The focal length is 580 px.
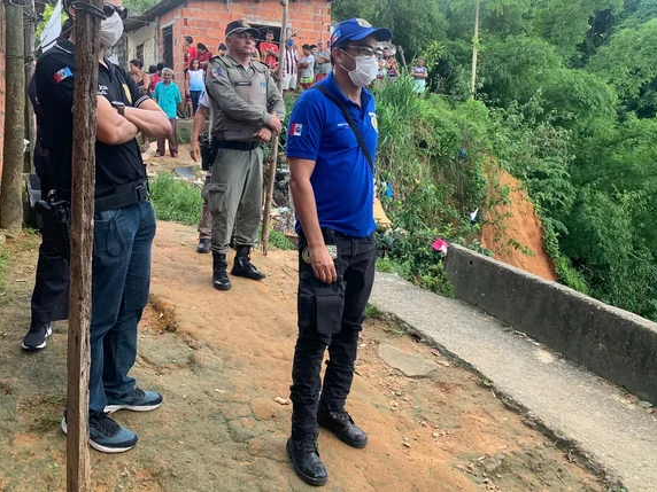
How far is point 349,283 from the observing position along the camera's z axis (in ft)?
8.78

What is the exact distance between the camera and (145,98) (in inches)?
98.2

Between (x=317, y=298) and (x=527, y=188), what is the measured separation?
31.3 ft

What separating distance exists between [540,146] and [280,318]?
9121 mm

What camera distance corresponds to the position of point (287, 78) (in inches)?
452

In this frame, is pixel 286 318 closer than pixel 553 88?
Yes

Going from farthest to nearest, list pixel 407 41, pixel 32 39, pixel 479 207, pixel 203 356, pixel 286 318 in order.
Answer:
1. pixel 407 41
2. pixel 479 207
3. pixel 32 39
4. pixel 286 318
5. pixel 203 356

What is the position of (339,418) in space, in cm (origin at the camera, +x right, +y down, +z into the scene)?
(5, 83, 279)

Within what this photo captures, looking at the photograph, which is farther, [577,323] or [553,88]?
[553,88]

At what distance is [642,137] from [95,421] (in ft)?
43.4

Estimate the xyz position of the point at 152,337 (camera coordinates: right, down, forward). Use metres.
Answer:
(-1.07, 0.55, 3.46)

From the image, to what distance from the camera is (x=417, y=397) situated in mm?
3687

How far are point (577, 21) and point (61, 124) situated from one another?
22.0 m

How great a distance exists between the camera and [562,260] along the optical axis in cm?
1075

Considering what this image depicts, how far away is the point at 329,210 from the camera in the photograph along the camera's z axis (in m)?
2.57

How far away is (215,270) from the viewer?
14.6 ft

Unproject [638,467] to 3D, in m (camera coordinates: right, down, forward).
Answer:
(1.66, 1.19, 3.17)

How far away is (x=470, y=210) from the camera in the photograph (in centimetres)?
977

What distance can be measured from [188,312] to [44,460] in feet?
5.86

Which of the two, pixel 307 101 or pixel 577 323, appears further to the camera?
pixel 577 323

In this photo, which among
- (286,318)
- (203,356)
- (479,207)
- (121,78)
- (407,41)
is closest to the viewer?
(121,78)

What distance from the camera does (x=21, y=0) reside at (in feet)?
15.9

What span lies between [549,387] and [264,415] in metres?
2.20
